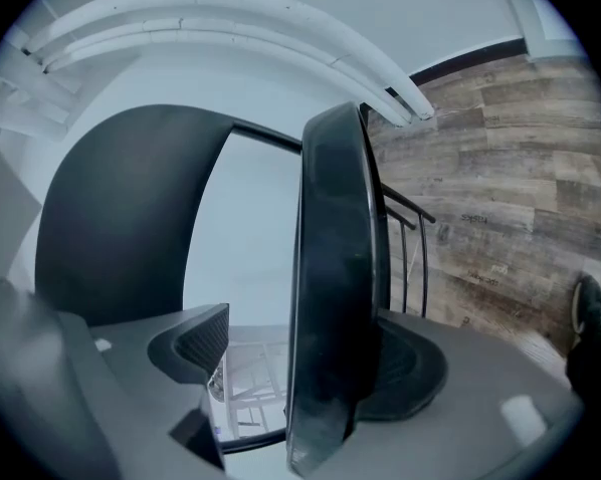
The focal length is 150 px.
The surface at (278, 177) appears at a camera distance of 760 millimeters.
With the surface at (255, 122) set to zero depth, the surface at (239, 339) sits at 255 millimeters.
The estimated distance from the surface at (223, 253) to the surface at (419, 139) is 1190 millimeters.
The estimated depth of the surface at (402, 186) from the camera is 686 millimeters.
The range from the camera to the surface at (223, 253) is 754 millimeters.
